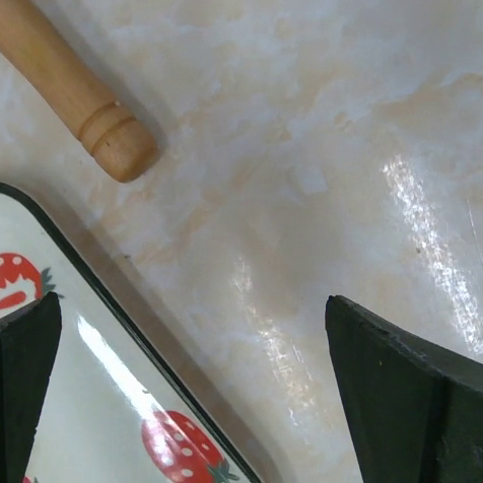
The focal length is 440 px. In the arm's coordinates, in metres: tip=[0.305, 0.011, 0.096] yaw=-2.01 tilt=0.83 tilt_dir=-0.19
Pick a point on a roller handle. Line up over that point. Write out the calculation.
Roller handle: pixel (116, 138)
Where the gripper would land: (237, 271)
Gap right in the picture ≈ -0.052 m
Gap up in the picture ≈ 0.065 m
Picture right, in the arm's axes = (cos(yaw), sin(yaw)) = (cos(-2.01), sin(-2.01)) = (-0.425, -0.905)
Picture up, in the arm's axes = (-sin(yaw), cos(yaw)) = (0.905, -0.425)
Move = gap right × picture right + gap up × picture up = -0.052 × (-0.425, -0.905) + 0.065 × (0.905, -0.425) = (0.081, 0.019) m
Target = tip + move = (0.305, 0.011) + (0.081, 0.019) = (0.386, 0.030) m
Length of the move = √(0.081² + 0.019²) = 0.083 m
Already lined up (within 0.02 m)? 0.083 ≥ 0.02, so no
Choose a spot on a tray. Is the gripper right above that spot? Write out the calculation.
Tray: pixel (127, 429)
Where the gripper would land: (237, 271)
Gap right in the picture ≈ -0.063 m
Gap up in the picture ≈ -0.094 m
Picture right, in the arm's axes = (cos(yaw), sin(yaw)) = (cos(-2.01), sin(-2.01)) = (-0.425, -0.905)
Picture up, in the arm's axes = (-sin(yaw), cos(yaw)) = (0.905, -0.425)
Move = gap right × picture right + gap up × picture up = -0.063 × (-0.425, -0.905) + (-0.094) × (0.905, -0.425) = (-0.058, 0.097) m
Target = tip + move = (0.305, 0.011) + (-0.058, 0.097) = (0.247, 0.108) m
Length of the move = √((-0.058)² + 0.097²) = 0.113 m
Lined up (within 0.02 m)? 0.113 ≥ 0.02, so no
